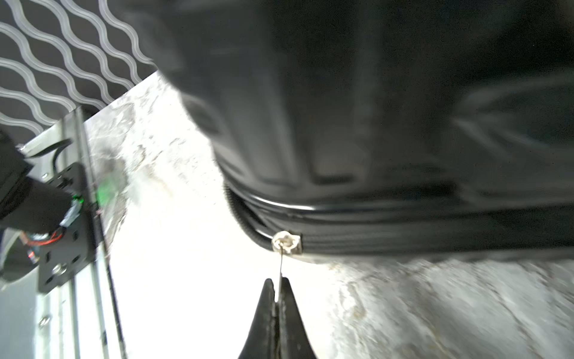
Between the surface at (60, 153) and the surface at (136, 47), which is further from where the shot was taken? The surface at (136, 47)
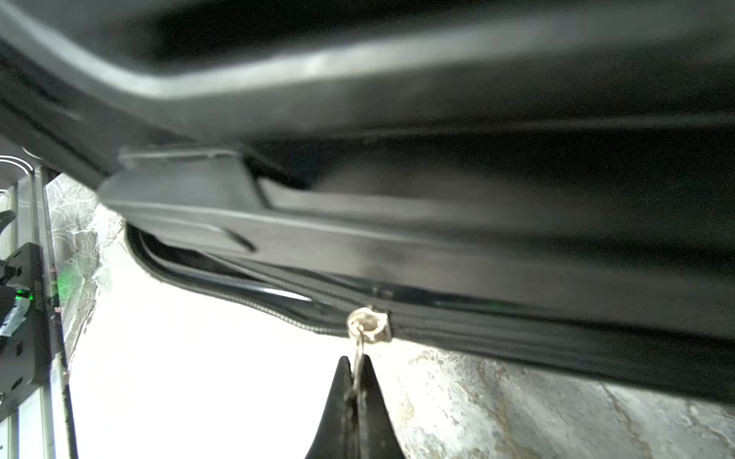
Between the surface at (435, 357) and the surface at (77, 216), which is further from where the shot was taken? The surface at (77, 216)
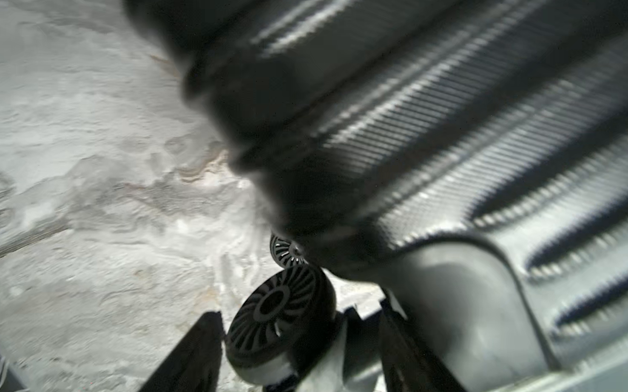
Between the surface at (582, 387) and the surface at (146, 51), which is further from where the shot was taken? The surface at (582, 387)
